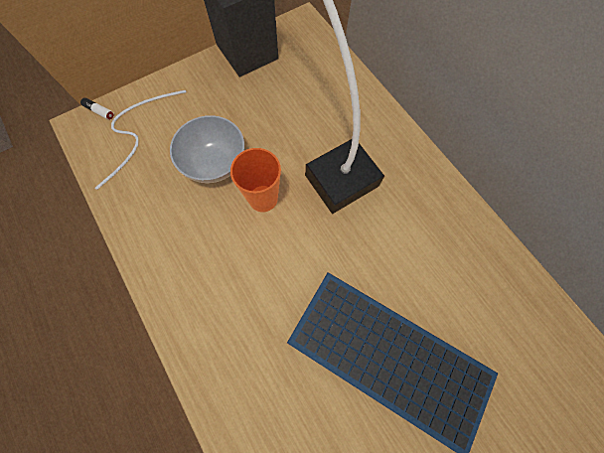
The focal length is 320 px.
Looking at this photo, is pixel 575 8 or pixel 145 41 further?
pixel 145 41

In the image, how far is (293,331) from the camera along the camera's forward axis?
501 millimetres

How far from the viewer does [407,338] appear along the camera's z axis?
499mm

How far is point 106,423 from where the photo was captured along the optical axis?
126.8 cm

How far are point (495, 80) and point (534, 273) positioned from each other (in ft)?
1.194

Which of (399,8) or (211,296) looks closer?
(211,296)

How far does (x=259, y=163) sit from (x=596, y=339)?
0.619 metres

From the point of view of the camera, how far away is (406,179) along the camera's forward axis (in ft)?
1.968

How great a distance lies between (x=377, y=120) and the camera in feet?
2.100

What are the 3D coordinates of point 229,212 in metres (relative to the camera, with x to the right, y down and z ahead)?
(-0.131, -0.026, 0.575)

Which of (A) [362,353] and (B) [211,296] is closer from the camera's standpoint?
(A) [362,353]

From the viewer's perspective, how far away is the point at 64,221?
5.009 ft

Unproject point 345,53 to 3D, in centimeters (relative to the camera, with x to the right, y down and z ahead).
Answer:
(5.6, -22.3, 40.6)

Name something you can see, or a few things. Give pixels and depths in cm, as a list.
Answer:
- cup (257, 177): 56.0 cm
- keyboard (395, 363): 48.5 cm
- battery (96, 108): 62.0 cm

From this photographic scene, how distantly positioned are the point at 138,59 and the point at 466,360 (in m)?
1.153

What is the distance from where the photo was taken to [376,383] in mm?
475

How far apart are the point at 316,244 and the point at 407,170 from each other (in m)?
0.231

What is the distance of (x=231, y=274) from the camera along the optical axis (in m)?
0.540
